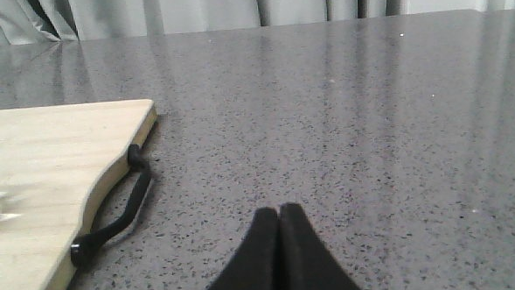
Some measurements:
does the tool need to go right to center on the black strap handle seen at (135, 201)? Nope
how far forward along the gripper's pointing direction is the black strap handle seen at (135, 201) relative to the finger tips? ~12.6 centimetres
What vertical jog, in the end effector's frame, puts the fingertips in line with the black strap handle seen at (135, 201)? Down by 6.5 centimetres
